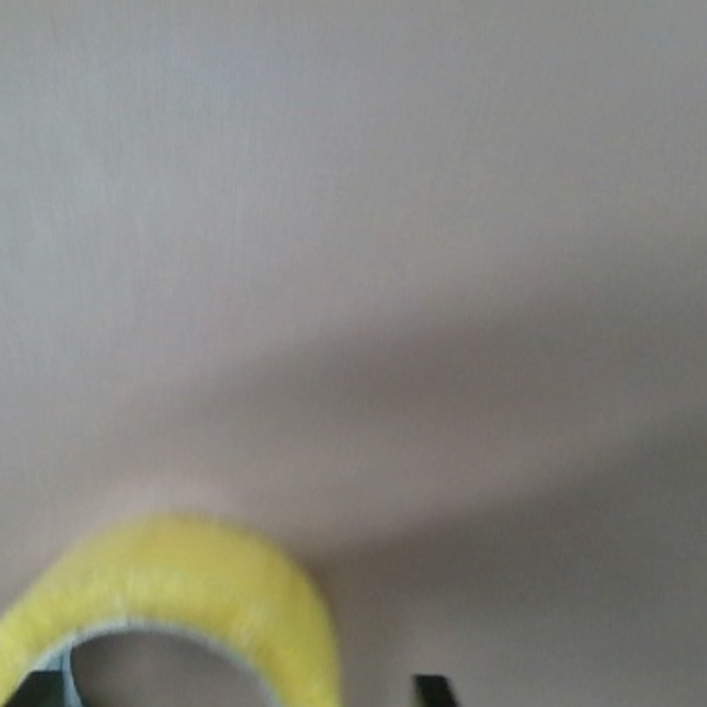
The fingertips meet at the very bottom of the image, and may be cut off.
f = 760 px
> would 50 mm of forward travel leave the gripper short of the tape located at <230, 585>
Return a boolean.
false
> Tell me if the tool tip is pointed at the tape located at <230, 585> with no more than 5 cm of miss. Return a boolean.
true
